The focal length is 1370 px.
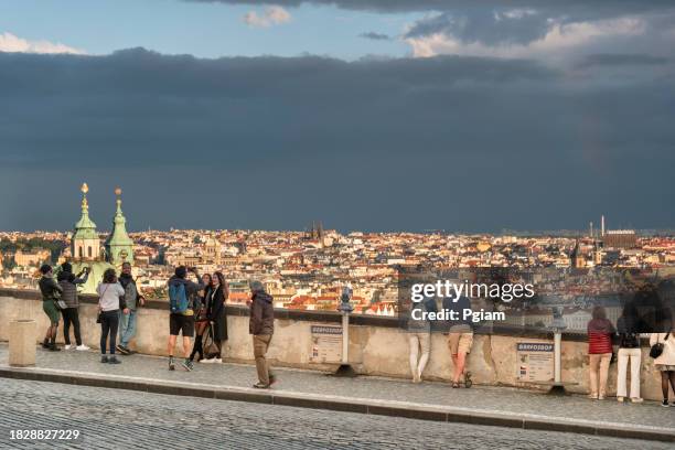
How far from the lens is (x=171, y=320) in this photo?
75.8ft

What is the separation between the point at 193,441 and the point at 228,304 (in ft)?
28.8

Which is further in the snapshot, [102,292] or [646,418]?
[102,292]

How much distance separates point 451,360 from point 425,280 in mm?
1425

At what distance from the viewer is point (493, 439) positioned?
1631cm

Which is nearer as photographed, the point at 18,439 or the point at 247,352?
the point at 18,439

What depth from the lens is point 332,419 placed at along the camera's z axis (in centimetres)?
1791

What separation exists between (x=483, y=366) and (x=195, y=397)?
4.43 m

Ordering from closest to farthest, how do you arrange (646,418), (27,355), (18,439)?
(18,439) < (646,418) < (27,355)

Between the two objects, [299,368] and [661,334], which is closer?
[661,334]

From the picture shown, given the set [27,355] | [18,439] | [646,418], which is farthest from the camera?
[27,355]

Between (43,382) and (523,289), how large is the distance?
7.83 meters

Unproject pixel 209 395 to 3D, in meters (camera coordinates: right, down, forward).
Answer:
(-1.89, 2.51, 20.08)

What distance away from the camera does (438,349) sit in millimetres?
21344

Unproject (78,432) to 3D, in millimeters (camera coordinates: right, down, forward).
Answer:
(-2981, 2397, 15742)

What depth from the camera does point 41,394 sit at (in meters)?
19.6

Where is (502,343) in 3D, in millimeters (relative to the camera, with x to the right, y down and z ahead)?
(2505, 1802, 20750)

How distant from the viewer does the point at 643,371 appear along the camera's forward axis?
1972 cm

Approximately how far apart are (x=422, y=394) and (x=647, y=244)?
48928 mm

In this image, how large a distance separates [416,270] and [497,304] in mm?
1820

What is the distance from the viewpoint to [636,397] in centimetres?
1950

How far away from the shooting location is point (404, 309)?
21.5 metres

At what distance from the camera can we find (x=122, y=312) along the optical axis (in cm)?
2455
